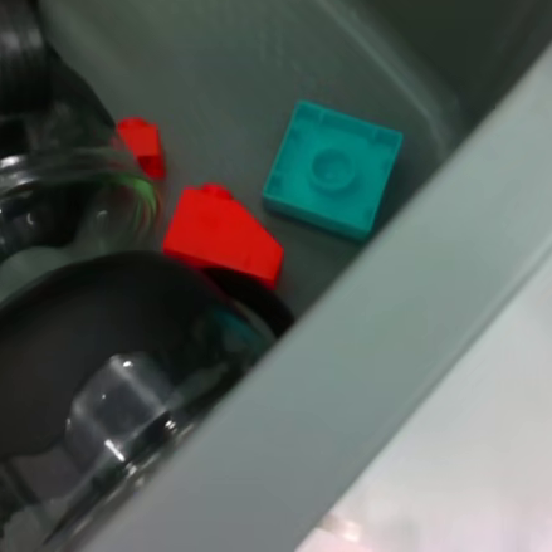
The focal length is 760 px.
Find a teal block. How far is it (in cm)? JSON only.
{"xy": [335, 169], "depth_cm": 22.1}
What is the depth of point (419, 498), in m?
0.20
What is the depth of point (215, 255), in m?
0.20
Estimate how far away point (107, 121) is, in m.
0.18
